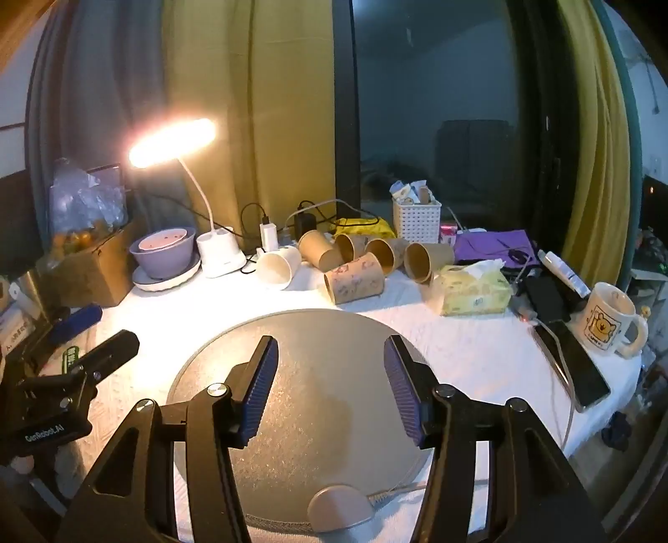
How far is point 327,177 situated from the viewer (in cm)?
54.4

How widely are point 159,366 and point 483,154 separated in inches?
43.56

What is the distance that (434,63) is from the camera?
592 mm

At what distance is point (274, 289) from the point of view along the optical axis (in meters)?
0.489

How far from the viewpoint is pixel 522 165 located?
2.677ft

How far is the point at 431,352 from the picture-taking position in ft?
1.149

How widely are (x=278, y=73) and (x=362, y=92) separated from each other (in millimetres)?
257

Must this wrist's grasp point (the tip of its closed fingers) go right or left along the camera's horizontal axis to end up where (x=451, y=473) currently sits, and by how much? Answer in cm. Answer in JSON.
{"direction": "right", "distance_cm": 2.8}

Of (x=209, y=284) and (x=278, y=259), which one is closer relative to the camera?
(x=278, y=259)

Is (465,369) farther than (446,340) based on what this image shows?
No

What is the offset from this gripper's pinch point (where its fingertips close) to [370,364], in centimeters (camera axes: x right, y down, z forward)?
(5.6, 9.1, 21.5)

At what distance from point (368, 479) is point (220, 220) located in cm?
53.9

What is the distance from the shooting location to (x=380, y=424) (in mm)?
252

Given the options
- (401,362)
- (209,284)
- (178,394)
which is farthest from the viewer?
(209,284)

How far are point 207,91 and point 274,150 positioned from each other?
20.3 centimetres

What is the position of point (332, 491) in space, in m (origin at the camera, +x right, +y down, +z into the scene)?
(0.001, 0.198, 0.172)

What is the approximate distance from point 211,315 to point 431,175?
728mm

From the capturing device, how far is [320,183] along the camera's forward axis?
546 millimetres

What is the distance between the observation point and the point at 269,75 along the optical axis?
0.404 meters

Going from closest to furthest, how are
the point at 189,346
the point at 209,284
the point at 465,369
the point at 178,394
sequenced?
the point at 178,394, the point at 465,369, the point at 189,346, the point at 209,284

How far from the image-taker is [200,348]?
1.133 ft

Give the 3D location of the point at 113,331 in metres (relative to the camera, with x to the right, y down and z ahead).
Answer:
(-0.381, 0.102, 0.324)

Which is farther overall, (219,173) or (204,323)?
(219,173)

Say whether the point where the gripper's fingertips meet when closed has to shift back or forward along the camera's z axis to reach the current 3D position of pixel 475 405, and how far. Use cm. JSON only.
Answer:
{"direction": "back", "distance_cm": 5.9}

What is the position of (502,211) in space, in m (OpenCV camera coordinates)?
(0.725, -0.264, 0.886)

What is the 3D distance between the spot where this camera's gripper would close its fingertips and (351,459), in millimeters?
169

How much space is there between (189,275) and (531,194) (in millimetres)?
1229
